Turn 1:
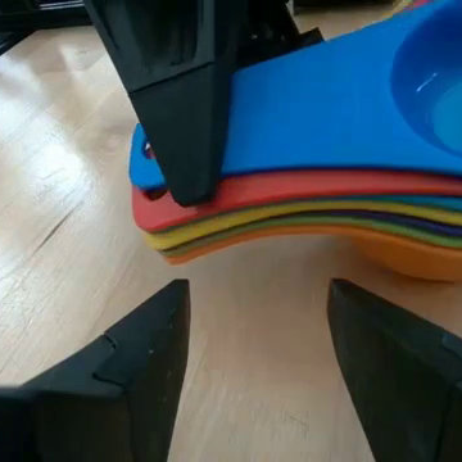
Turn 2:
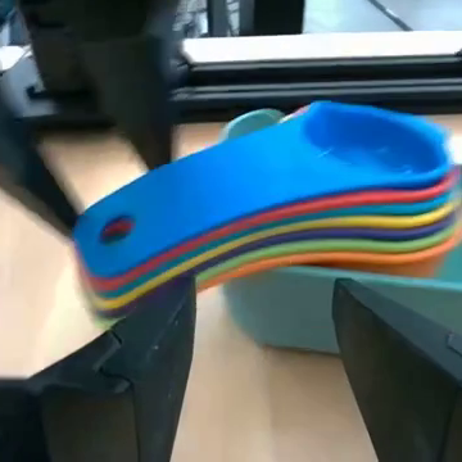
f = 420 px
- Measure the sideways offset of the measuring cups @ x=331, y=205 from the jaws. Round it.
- Compared with the fingertips, the measuring cups @ x=331, y=205 sit off to the side by 2 centimetres right.
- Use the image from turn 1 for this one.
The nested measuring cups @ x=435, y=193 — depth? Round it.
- From the look of it, the nested measuring cups @ x=435, y=193 is 9 centimetres from the camera.
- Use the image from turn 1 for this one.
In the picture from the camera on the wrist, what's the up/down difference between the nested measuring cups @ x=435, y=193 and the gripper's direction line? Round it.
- From the hand camera's perspective, the nested measuring cups @ x=435, y=193 is offset from the gripper centerline by 3 centimetres up.
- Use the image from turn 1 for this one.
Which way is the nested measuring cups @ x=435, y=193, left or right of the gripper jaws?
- The nested measuring cups @ x=435, y=193 lies to the gripper's right.
